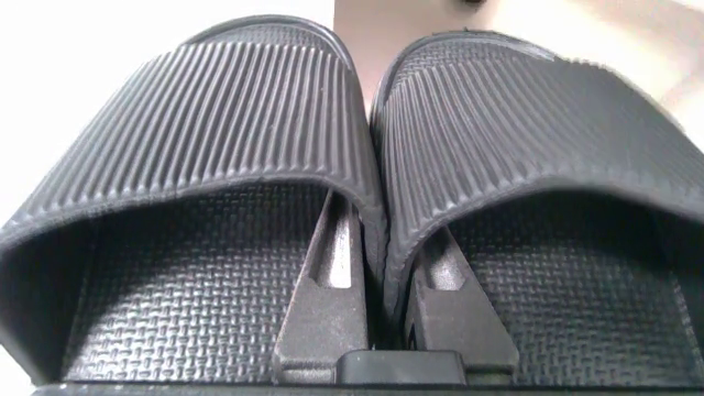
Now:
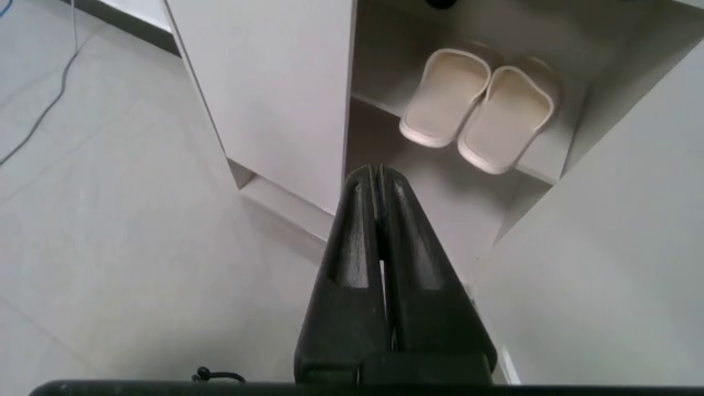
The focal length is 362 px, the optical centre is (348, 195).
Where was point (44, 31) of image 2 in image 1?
out of view
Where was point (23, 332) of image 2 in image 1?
out of view
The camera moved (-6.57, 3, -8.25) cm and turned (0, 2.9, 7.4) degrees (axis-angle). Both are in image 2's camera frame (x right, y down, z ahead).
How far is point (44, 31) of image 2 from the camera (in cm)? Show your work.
In image 1: out of view, so can't triangulate
Depth ≈ 110.9 cm
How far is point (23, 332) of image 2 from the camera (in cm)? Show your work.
In image 1: out of view, so can't triangulate
Depth ≈ 71.1 cm
